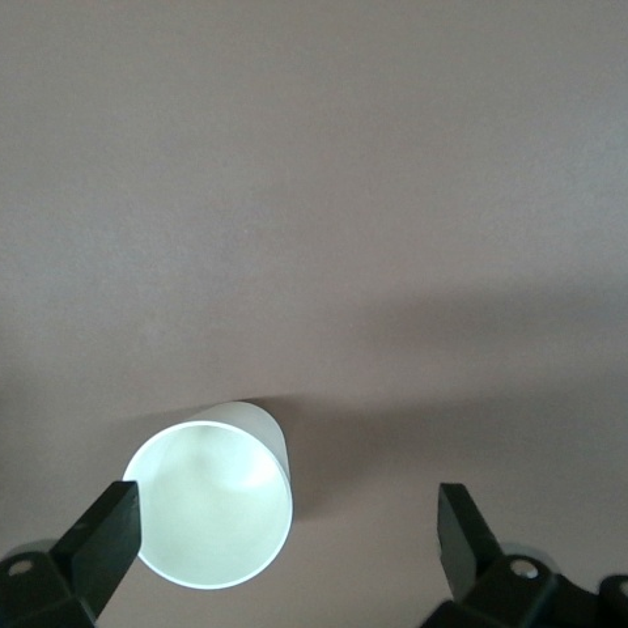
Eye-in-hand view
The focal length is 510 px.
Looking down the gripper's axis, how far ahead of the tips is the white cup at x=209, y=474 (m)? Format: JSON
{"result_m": 0.135}
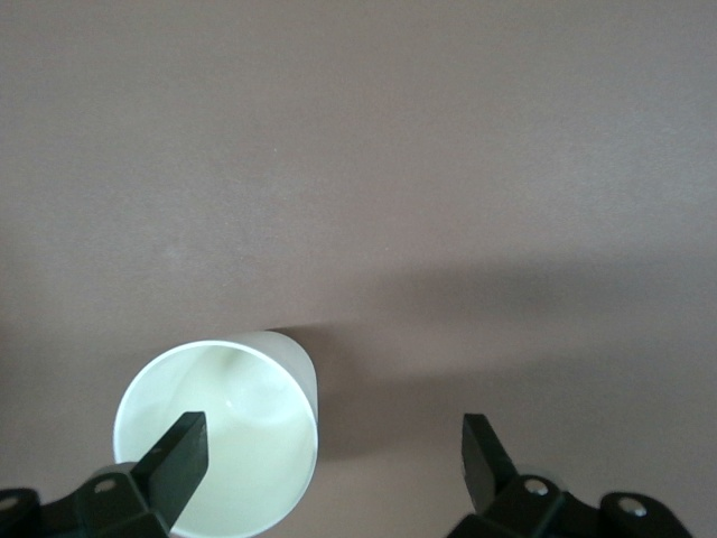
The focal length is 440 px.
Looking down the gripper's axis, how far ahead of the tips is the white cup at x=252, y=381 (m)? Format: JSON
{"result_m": 0.076}
